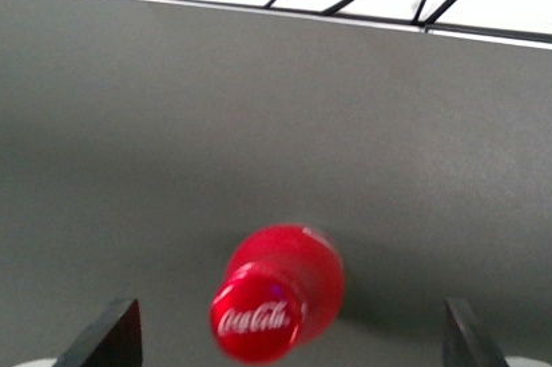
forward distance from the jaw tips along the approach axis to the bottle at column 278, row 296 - 3 cm.
